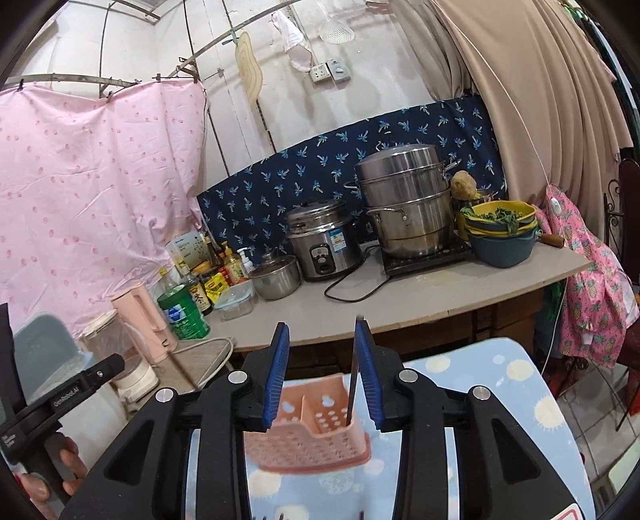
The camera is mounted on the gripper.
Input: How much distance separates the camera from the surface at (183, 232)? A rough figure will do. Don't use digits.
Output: One hundred nine centimetres
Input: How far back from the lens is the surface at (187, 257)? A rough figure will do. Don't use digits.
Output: One hundred four centimetres
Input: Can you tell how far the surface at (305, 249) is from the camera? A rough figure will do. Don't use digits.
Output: Eighty-five centimetres
